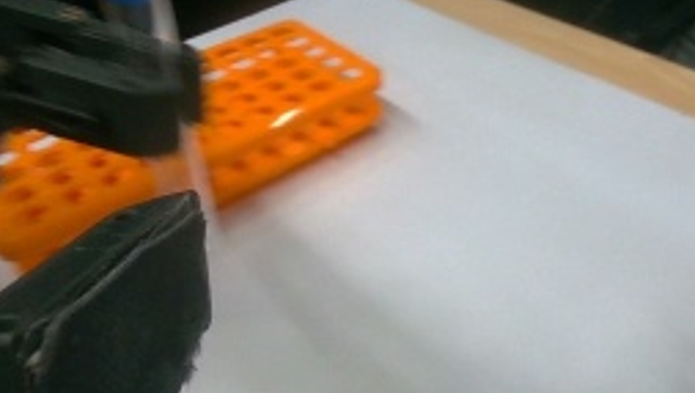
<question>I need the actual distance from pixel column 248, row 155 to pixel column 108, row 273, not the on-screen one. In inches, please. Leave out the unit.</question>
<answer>13</answer>
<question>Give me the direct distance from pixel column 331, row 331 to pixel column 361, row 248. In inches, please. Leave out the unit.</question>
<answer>2</answer>
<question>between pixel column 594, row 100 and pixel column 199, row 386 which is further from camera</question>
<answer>pixel column 594, row 100</answer>
